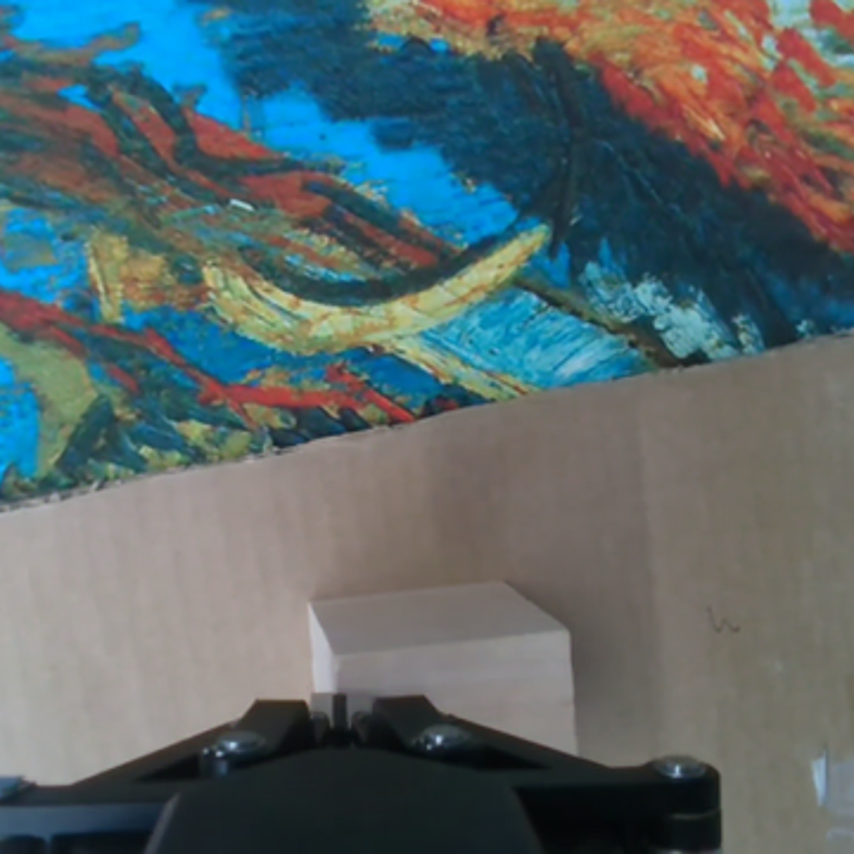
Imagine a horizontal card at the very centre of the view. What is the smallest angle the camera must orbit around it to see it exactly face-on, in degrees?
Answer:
14 degrees
